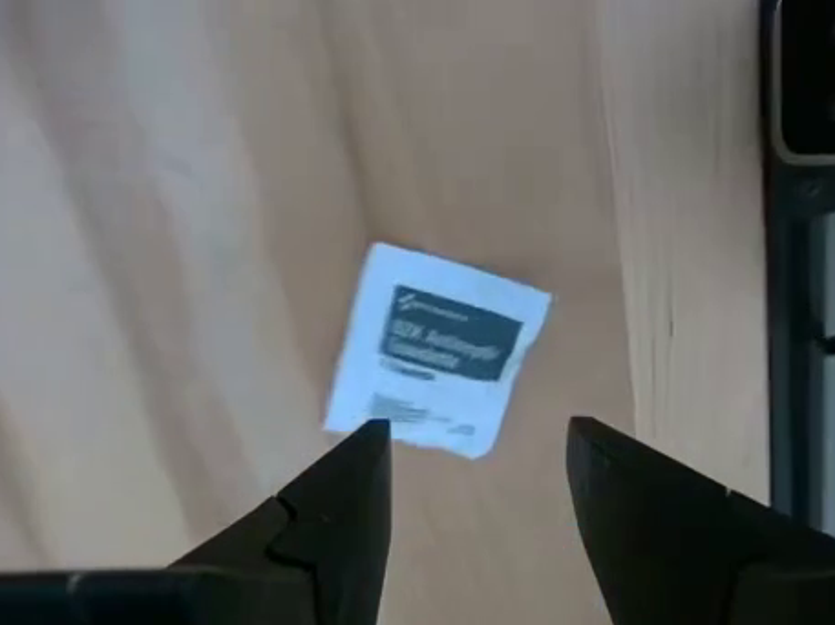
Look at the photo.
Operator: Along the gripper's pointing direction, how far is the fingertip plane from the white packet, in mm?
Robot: 60
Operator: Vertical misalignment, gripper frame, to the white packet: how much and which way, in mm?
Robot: up by 3
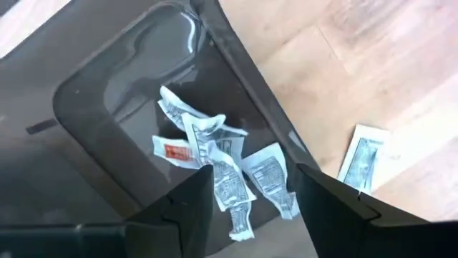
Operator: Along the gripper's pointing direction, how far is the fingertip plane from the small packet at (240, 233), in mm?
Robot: 46
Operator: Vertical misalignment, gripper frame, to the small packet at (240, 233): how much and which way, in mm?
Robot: down by 82
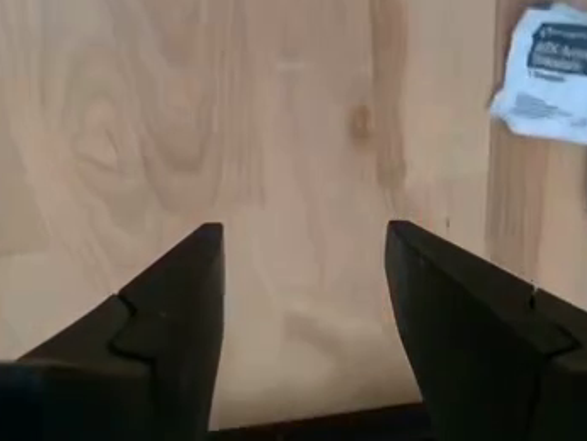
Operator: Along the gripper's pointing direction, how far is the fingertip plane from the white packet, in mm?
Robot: 109
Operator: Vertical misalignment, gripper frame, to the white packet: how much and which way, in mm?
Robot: up by 21
